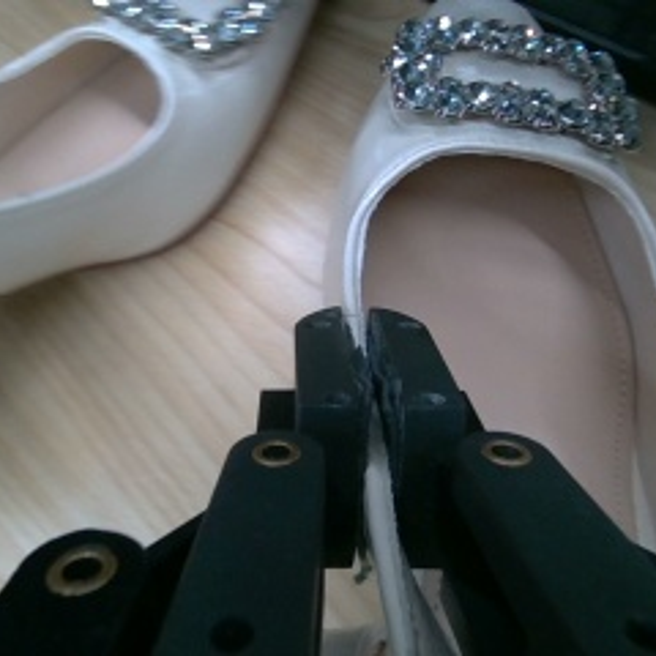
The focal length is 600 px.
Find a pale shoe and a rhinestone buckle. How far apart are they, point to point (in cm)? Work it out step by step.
Pale shoe: at (56, 165), depth ≈ 20.6 cm
Rhinestone buckle: at (597, 116), depth ≈ 13.8 cm
Gap in the image plane ≈ 15.5 cm
Depth gap = 20.6 − 13.8 = 6.8 cm
Distance = √(gap in the image plane² + depth gap²) = √(15.5² + 6.8²) = 16.9 cm
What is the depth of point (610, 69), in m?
0.146
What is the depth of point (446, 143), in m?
0.133
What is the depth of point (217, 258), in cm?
18.8
